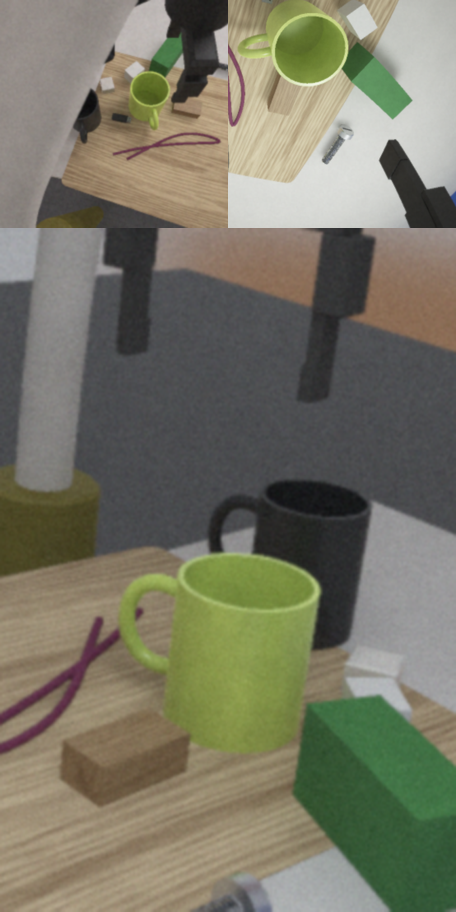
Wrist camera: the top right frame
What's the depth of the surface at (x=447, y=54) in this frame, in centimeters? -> 41.5 cm.
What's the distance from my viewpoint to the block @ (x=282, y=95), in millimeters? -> 323 mm.
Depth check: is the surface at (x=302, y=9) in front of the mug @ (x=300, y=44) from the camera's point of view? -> Yes.
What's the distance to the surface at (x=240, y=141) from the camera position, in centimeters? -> 37.6 cm.
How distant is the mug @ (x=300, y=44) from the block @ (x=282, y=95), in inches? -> 3.0 in.
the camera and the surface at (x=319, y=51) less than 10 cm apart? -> No.
